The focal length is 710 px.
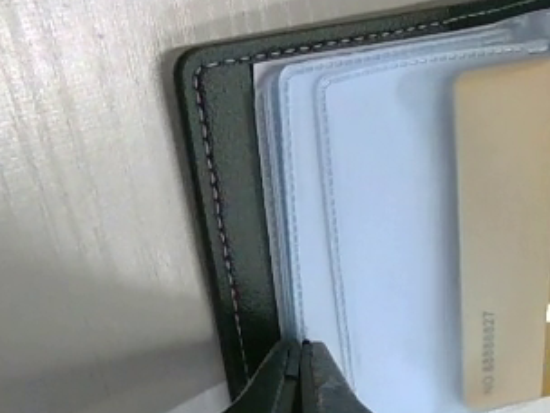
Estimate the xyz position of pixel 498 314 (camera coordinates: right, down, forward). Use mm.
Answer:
(50, 24, 156)

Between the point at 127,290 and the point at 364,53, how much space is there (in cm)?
6.2

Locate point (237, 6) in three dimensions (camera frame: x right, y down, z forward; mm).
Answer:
(-7, -36, 132)

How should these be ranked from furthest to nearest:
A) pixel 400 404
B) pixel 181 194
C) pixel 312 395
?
pixel 400 404, pixel 181 194, pixel 312 395

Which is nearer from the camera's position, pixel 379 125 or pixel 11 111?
pixel 11 111

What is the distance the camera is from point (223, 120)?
0.414 ft

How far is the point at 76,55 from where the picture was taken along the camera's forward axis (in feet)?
0.38

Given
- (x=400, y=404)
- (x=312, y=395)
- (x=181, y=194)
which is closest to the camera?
(x=312, y=395)

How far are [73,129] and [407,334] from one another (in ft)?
0.27

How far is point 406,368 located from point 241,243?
5.0 centimetres

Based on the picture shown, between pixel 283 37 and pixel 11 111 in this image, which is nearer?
pixel 11 111

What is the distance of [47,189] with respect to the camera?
11.4cm

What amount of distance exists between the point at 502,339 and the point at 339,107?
0.07 metres

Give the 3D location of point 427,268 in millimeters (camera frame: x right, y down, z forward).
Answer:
(33, 13, 150)

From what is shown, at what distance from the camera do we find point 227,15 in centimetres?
13.0

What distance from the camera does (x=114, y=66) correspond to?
0.12 metres

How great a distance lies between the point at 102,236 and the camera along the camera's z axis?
12.1 cm

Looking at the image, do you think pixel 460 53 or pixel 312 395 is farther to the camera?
pixel 460 53

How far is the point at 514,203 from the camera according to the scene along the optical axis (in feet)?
0.49

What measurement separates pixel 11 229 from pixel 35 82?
0.02 metres

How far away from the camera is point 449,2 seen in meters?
0.17

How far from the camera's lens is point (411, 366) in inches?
6.04

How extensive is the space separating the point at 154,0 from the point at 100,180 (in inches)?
1.22
